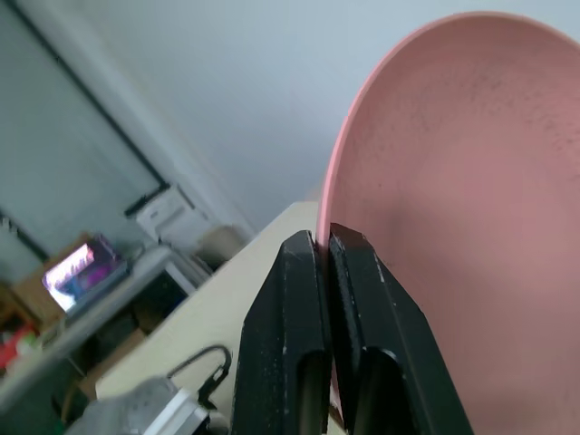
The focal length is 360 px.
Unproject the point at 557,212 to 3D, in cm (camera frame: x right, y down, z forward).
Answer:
(11.9, -0.2, 15.4)

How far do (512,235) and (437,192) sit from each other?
0.038m

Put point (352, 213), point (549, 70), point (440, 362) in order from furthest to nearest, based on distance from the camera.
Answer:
point (549, 70) → point (352, 213) → point (440, 362)

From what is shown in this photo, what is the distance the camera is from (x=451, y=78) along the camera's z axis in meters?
0.139

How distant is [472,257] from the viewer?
0.134m

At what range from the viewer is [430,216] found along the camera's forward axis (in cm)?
13.3

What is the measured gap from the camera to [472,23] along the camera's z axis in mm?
129

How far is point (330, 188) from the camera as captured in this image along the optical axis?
0.290 feet

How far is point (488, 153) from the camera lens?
0.152 metres

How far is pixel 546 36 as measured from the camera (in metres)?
0.143

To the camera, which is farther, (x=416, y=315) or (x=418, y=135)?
(x=418, y=135)

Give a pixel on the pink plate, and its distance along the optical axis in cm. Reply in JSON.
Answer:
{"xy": [470, 180], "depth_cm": 14.5}

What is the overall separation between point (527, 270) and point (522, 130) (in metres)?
0.064

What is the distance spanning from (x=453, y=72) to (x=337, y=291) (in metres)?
0.112

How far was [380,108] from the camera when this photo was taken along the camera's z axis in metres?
0.118

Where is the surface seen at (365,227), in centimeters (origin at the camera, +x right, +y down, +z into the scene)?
(2.6, 0.3, 11.5)

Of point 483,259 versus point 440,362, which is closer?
point 440,362

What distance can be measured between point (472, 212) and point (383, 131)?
0.174 ft
